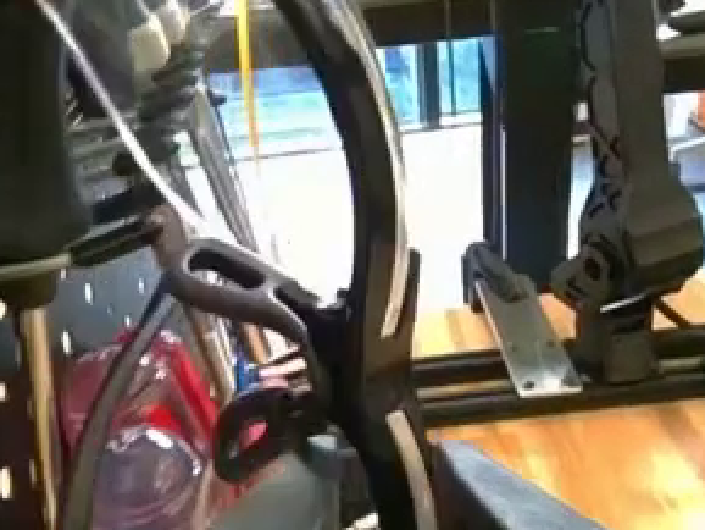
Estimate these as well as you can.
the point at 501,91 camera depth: 830 mm
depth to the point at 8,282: 117 mm
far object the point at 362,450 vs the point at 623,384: the point at 623,384
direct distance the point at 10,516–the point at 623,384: 573 mm
